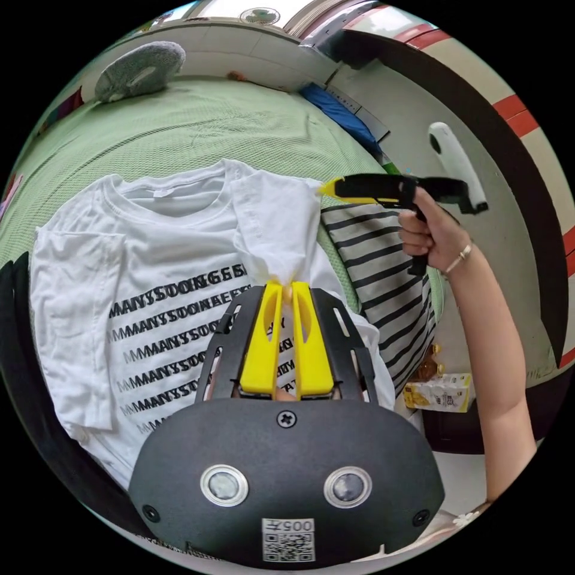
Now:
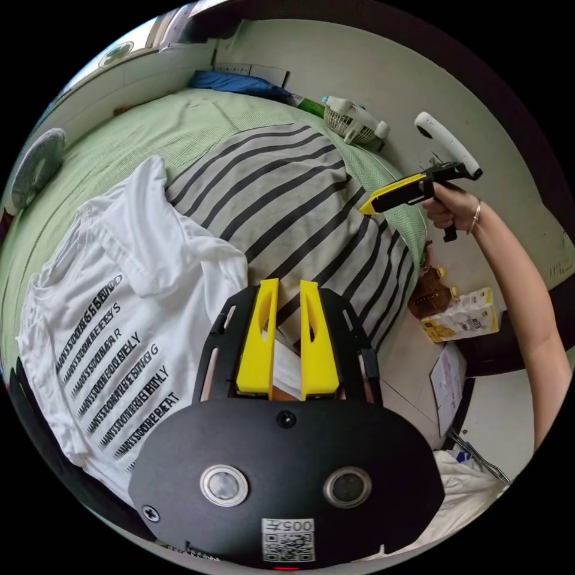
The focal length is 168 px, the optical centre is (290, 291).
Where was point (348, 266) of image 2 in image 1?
[417, 327]
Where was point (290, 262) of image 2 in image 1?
[398, 314]
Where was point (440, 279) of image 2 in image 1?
[433, 354]
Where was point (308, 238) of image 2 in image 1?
[408, 304]
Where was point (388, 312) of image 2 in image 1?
[418, 362]
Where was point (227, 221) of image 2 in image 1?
[374, 271]
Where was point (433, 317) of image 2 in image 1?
[414, 384]
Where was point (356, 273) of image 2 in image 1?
[418, 332]
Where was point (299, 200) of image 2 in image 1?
[409, 278]
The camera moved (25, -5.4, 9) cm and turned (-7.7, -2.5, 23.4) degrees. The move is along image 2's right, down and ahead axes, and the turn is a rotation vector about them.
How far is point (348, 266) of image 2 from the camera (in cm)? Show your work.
In image 1: (417, 327)
Lens distortion: too large to triangulate
Estimated depth ≈ 24.9 cm
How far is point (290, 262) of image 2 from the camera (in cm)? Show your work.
In image 1: (398, 314)
Lens distortion: too large to triangulate
Estimated depth ≈ 22.9 cm
